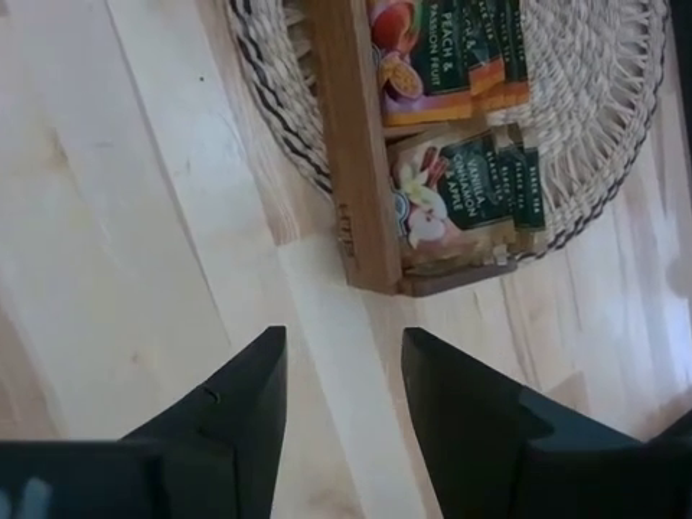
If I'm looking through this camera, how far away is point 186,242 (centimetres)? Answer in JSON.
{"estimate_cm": 24.4}

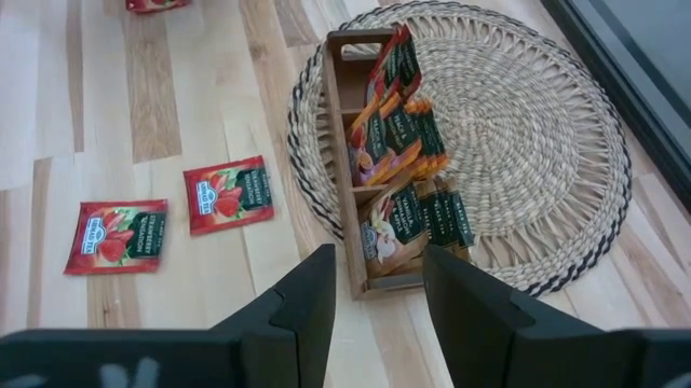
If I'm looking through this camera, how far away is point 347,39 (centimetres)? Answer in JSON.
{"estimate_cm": 33.1}

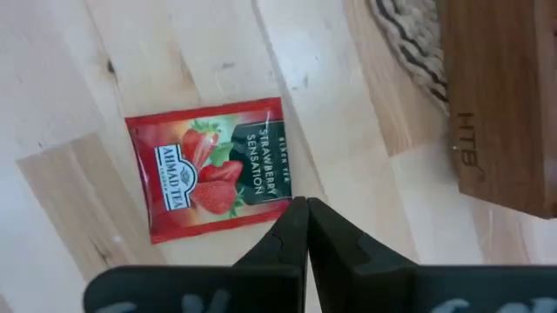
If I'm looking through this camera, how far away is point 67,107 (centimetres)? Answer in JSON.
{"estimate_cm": 13.0}

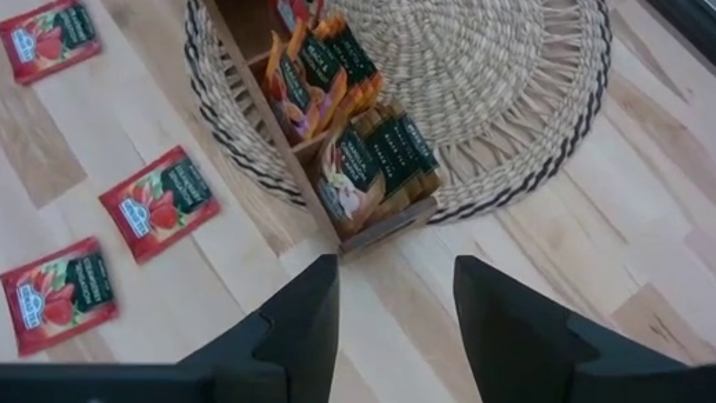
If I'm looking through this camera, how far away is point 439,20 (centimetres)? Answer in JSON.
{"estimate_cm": 38.9}

